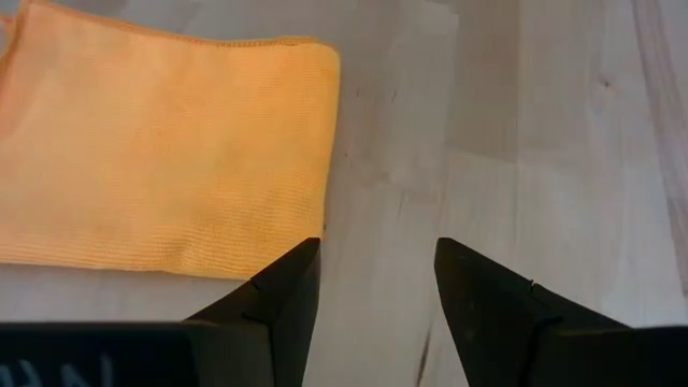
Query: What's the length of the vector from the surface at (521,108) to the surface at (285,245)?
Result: 181 mm
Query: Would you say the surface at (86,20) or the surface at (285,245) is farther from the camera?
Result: The surface at (86,20)
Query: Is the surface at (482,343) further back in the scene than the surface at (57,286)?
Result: Nope
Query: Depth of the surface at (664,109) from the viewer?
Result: 242 mm
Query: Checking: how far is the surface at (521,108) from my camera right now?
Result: 233 mm
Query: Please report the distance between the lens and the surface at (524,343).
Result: 62 mm
